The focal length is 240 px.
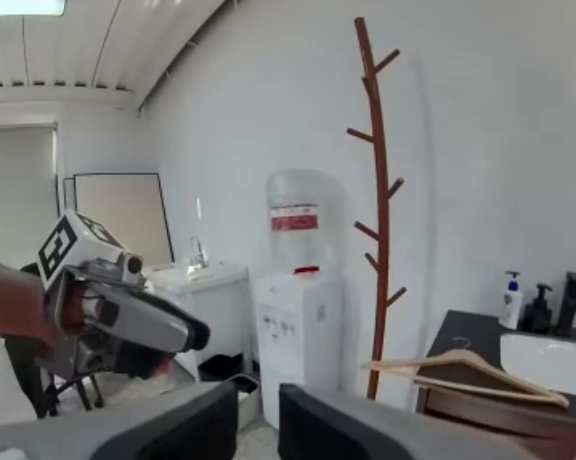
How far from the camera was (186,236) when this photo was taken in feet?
7.194

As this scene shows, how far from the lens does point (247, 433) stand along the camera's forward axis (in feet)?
3.375

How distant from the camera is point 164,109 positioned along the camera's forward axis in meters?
2.394

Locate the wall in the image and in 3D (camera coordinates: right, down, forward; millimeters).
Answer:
(445, 172), at (551, -212, 791)

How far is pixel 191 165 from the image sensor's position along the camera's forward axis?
6.597 ft

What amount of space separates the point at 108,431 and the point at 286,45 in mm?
1603

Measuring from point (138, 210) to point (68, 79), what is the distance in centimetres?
183.5

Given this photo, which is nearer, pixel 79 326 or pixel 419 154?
pixel 79 326

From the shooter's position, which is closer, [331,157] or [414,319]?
[414,319]

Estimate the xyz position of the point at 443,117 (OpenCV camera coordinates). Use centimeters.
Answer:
(55.3, -40.7, 77.6)

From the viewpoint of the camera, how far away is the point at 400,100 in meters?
0.871

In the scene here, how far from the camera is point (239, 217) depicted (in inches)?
62.93

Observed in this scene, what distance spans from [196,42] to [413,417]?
2.662m

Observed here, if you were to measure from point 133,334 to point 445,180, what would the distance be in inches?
37.94

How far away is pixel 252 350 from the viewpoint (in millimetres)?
1586

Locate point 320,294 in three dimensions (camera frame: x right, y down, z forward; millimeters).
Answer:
(135, 260, 968)

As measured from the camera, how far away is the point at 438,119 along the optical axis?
0.787 meters

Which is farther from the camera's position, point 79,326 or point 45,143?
point 45,143
